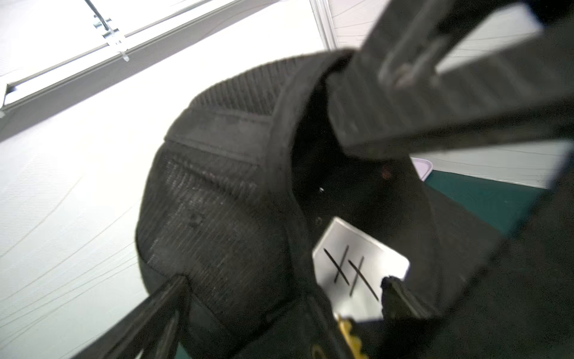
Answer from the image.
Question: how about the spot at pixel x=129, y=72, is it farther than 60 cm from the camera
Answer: no

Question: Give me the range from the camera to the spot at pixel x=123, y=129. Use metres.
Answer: around 0.39 m

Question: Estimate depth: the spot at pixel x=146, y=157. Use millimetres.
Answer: around 416 mm

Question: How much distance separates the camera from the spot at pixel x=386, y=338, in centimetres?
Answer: around 8 cm

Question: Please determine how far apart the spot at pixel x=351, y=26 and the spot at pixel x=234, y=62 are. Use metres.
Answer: around 0.33 m

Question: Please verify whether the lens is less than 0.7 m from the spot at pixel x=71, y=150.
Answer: yes

